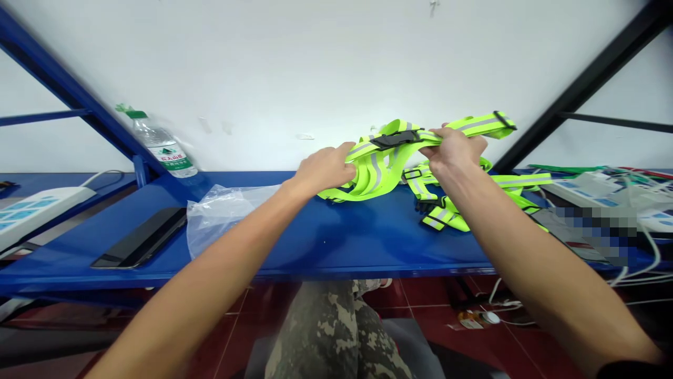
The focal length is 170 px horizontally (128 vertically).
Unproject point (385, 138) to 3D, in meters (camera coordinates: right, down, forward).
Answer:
(0.086, -0.117, 0.284)

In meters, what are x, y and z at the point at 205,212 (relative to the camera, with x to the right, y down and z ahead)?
(-0.273, 0.063, 0.345)

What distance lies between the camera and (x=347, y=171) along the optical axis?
0.837 feet

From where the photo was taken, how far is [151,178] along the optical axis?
0.529 metres

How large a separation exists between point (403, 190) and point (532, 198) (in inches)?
14.27

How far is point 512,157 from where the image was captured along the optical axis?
53.0 cm

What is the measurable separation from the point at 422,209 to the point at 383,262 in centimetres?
20.3

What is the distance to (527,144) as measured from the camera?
0.497 meters

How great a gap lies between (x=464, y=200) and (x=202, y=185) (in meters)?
0.700

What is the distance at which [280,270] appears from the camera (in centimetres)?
39.4

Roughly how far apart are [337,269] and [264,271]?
0.573ft

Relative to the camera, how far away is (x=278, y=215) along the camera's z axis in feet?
0.626

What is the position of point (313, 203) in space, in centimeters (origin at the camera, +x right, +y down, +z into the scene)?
(-6.2, 4.9, 46.3)

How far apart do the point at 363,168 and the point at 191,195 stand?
0.593 m

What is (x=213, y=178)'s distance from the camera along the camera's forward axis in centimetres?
55.1

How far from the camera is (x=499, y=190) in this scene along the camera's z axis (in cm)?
20.3

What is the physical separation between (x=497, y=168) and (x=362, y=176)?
589 millimetres

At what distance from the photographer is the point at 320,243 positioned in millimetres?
434
